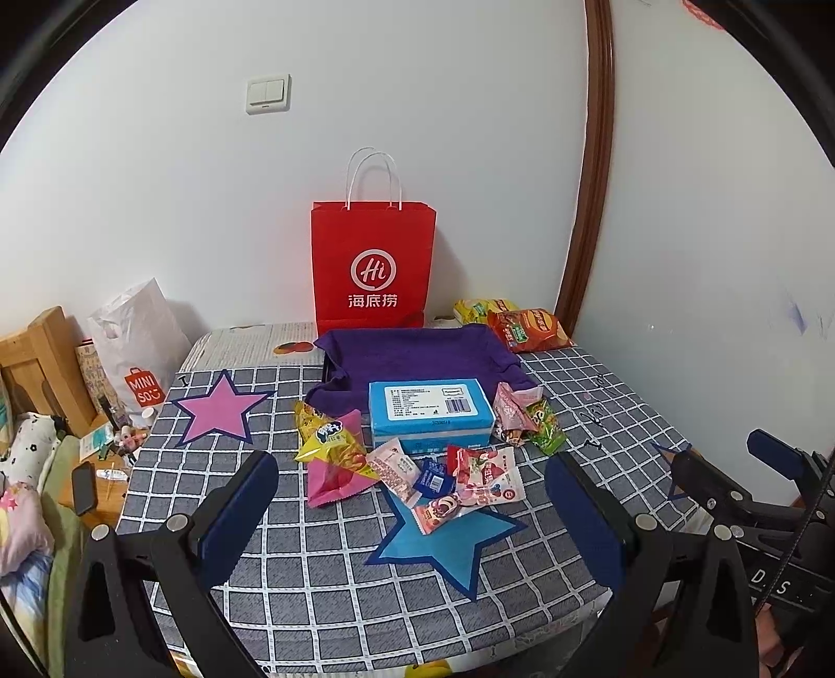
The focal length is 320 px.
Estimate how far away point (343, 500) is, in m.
0.34
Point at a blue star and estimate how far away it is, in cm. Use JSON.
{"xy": [453, 547], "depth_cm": 29.3}
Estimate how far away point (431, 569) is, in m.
0.27
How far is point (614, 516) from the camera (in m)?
0.07
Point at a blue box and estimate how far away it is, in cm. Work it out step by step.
Pixel: (430, 415)
Opposite edges: (370, 418), (493, 414)
Span in pixels = sqrt((493 - 370)^2 + (418 - 414)^2) = 123 px
Actual span ≈ 15.7 cm
Distance from the camera = focal length * actual span / span in pixels = 320 * 15.7 / 123 = 40.8 cm
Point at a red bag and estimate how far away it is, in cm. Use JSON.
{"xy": [372, 250], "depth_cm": 55.8}
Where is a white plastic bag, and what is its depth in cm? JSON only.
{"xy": [140, 342], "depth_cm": 47.2}
